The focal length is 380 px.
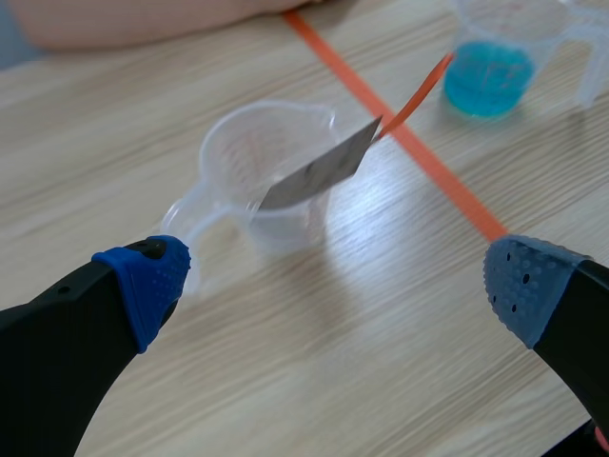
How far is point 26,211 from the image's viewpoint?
342 mm

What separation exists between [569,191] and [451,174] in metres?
0.099

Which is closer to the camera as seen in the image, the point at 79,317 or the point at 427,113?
the point at 79,317

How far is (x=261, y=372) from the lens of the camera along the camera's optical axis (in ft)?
0.865

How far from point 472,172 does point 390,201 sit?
0.081m

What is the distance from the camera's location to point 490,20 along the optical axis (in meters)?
0.353

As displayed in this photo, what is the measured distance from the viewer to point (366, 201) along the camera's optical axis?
327 mm

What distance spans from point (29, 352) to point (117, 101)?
0.416 meters

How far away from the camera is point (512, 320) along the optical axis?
0.098 metres

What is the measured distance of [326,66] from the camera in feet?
1.357

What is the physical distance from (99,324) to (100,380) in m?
0.012

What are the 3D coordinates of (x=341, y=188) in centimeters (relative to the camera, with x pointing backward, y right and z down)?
(-33.4, 3.0, -4.2)

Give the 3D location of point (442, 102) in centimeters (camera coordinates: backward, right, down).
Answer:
(-37.7, 13.7, -13.6)

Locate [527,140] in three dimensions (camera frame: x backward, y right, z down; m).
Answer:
(-0.348, 0.207, -0.090)

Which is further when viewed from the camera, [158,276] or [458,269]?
[458,269]

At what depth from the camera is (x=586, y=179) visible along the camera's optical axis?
12.77 inches

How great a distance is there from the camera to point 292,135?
277 mm

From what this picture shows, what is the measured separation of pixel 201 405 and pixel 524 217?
0.291m

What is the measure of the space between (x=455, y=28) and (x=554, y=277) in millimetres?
445

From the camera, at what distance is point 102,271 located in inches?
3.13

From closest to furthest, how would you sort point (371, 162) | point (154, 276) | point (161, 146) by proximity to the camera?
point (154, 276), point (371, 162), point (161, 146)

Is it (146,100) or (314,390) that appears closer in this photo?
(314,390)

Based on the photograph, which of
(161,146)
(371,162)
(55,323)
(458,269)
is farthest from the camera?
(161,146)
